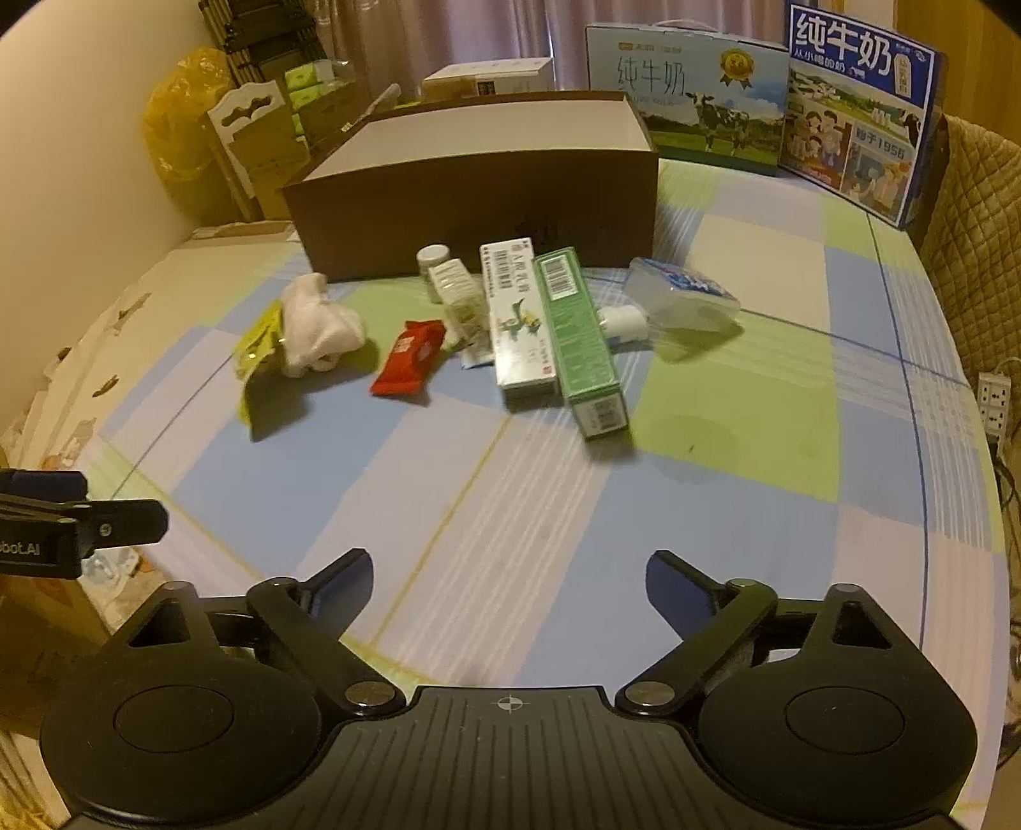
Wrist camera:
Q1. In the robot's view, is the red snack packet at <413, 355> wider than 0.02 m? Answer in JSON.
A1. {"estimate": true}

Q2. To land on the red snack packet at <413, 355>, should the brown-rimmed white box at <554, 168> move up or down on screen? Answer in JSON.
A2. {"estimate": "down"}

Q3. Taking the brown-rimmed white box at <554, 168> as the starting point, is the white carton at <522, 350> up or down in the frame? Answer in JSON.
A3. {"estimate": "down"}

